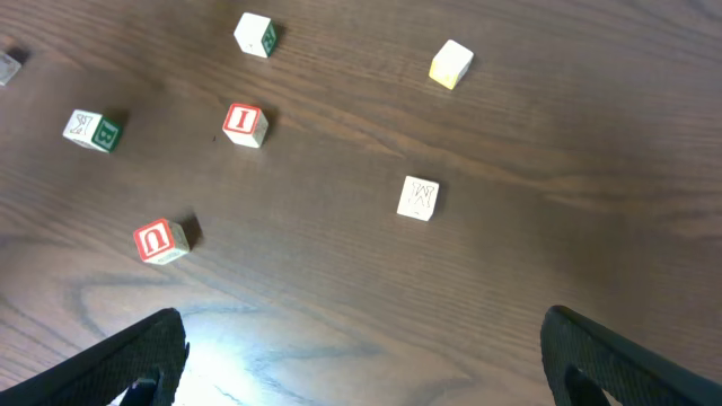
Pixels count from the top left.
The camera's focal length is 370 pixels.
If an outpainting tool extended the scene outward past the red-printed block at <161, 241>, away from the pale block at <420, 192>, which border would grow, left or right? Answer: left
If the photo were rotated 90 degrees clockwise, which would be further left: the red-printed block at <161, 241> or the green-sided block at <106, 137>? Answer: the red-printed block
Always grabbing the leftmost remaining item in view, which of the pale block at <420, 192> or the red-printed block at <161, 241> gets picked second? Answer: the pale block
